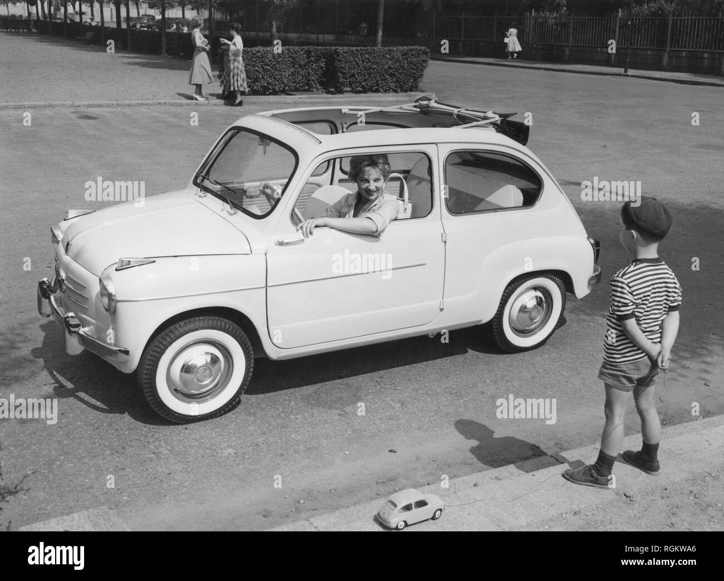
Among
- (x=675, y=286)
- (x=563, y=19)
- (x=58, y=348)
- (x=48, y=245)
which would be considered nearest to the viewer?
(x=675, y=286)

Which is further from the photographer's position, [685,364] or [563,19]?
[563,19]

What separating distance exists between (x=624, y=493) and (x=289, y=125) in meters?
3.37

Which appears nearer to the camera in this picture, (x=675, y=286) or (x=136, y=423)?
(x=675, y=286)

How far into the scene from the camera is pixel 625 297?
4.19 m

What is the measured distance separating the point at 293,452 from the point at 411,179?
7.30 ft

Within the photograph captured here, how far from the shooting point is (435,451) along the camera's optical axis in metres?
5.06

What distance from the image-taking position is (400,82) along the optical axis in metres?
23.8

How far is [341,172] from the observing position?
659 cm

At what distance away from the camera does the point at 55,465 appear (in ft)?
15.5

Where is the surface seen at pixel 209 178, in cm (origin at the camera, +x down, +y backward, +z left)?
(-85, -627, 116)

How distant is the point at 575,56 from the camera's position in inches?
1603

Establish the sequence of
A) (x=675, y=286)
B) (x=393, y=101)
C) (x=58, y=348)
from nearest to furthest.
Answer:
(x=675, y=286)
(x=58, y=348)
(x=393, y=101)

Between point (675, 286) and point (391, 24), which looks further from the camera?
point (391, 24)

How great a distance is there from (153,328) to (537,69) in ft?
116

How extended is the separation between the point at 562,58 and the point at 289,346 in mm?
39203

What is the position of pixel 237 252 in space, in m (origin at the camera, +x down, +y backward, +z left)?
(-0.24, -5.20, 0.78)

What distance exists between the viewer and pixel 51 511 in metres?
4.27

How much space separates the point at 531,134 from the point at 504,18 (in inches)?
1219

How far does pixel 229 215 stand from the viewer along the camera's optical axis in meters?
5.66

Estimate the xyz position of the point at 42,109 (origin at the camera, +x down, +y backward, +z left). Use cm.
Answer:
(-407, -1866, 719)

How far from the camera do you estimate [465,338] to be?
6875mm
